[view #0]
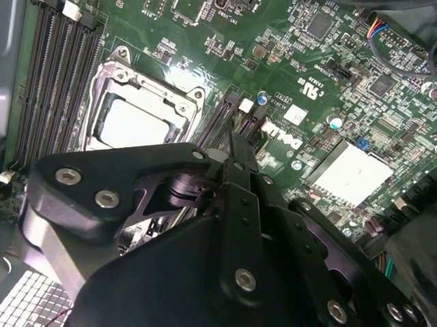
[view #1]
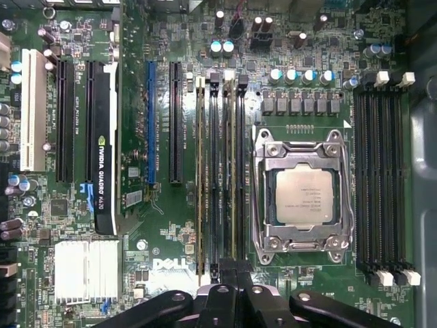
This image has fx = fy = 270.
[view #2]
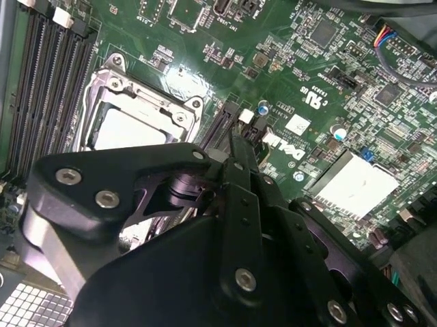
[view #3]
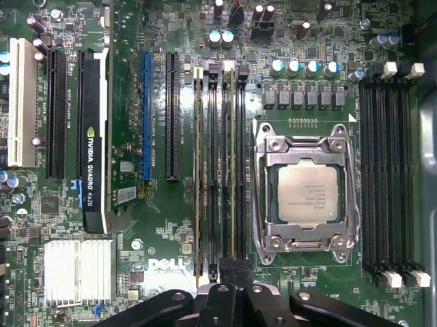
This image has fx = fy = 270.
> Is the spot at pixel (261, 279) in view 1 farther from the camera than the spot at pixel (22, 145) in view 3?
Yes.
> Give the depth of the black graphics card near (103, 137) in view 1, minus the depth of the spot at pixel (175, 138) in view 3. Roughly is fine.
-6 centimeters.
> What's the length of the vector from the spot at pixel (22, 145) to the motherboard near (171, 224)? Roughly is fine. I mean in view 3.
Approx. 11 centimeters.
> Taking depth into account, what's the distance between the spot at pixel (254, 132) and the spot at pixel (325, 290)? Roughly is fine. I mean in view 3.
Approx. 13 centimeters.
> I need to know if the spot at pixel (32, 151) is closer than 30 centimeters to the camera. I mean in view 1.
Yes.
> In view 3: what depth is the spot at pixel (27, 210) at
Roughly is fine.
Approx. 19 centimeters.
